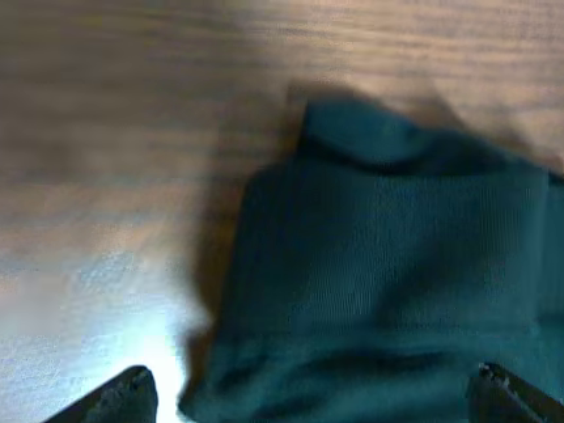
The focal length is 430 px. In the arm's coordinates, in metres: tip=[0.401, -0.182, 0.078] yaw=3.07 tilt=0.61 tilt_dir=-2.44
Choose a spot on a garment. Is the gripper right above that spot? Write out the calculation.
Garment: at (425, 263)
Spot straight below the gripper: (225, 317)
Error right in the image ≈ 0.077 m
Error up in the image ≈ 0.019 m
Image right, in the arm's axes = (cos(yaw), sin(yaw)) = (cos(3.07), sin(3.07)) = (-0.997, 0.072)
Image up, in the arm's axes = (-sin(yaw), cos(yaw)) = (-0.072, -0.997)
Move = error right · image right + error up · image up = 0.077 · (-0.997, 0.072) + 0.019 · (-0.072, -0.997) = (-0.078, -0.013) m
Target = tip + move = (0.401, -0.182) + (-0.078, -0.013) = (0.323, -0.195) m
Length of the move = √((-0.078)² + (-0.013)²) = 0.079 m
Lined up (within 0.02 m)? 0.079 ≥ 0.02, so no
